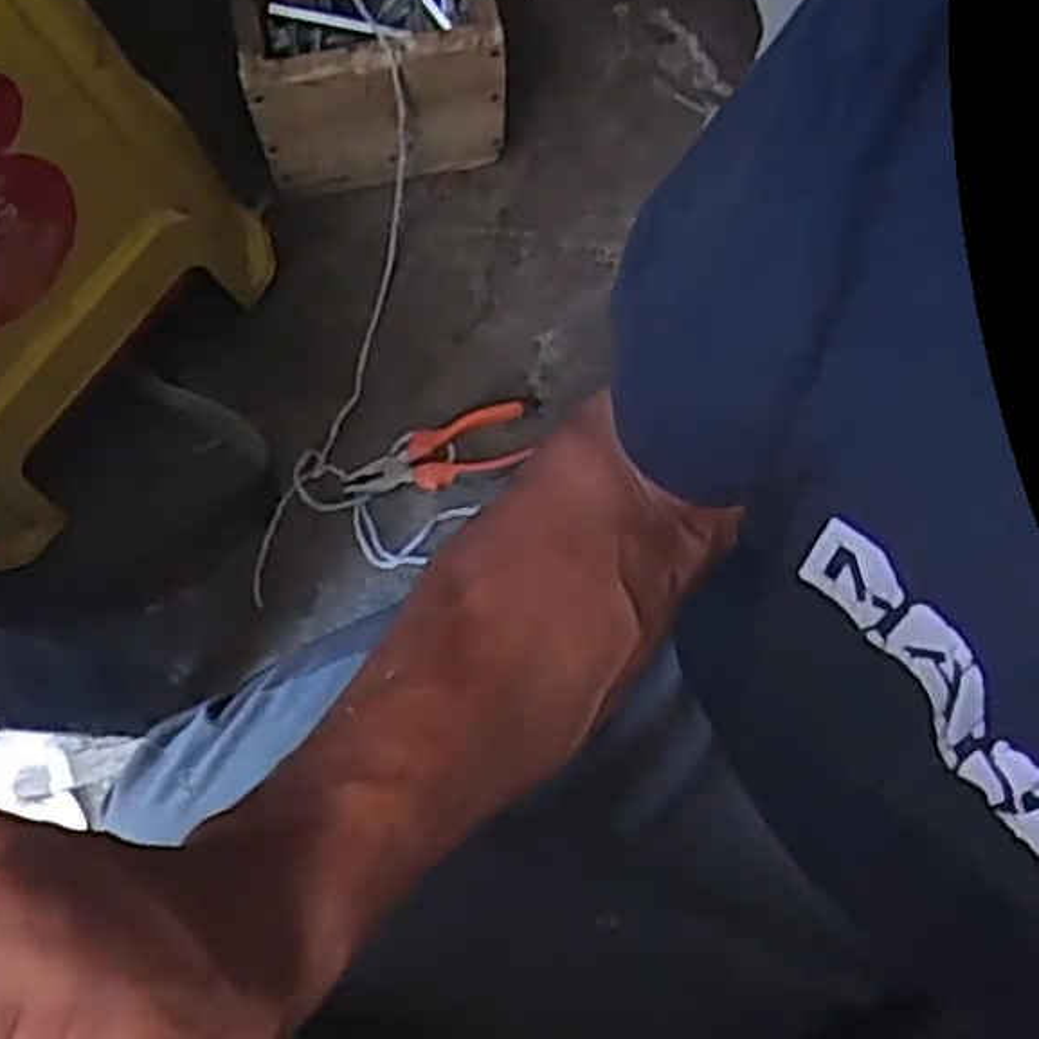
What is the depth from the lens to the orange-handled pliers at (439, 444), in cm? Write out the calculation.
Edges: (345, 488), (538, 402)
Actual size across the view ≈ 17.0 cm
Size in pixels = √((538 - 345)² + (488 - 402)²) = 211 px
Focal length ≈ 1110 px
Depth = focal length · actual size / size in pixels = 1110 · 17.0 / 211 = 89.4 cm
